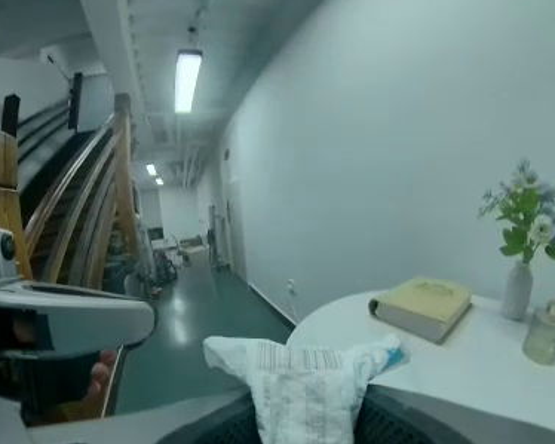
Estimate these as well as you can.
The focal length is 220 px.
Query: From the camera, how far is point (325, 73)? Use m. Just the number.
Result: 1.101
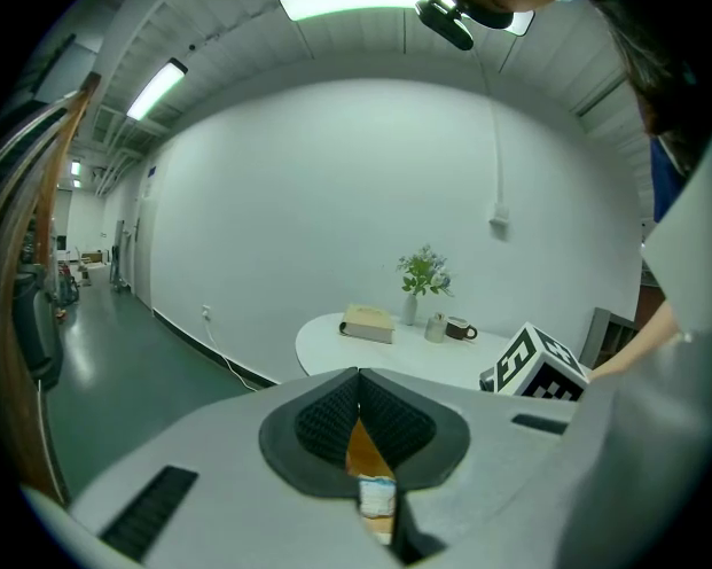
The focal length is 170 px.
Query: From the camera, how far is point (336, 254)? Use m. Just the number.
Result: 0.852
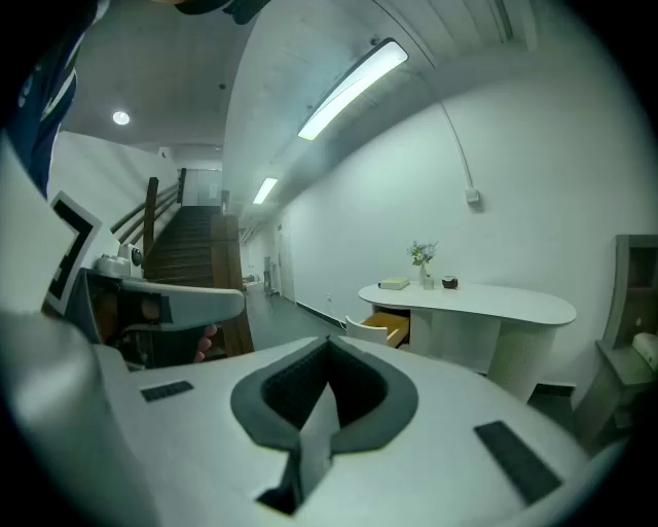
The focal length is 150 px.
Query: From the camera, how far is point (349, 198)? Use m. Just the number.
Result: 1.729
